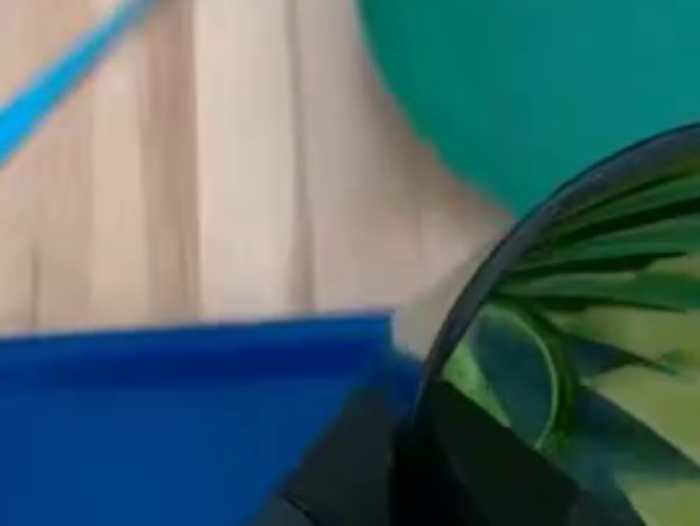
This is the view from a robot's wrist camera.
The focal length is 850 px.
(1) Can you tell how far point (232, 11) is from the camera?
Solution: Around 0.372 meters.
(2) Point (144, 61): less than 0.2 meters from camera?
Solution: no
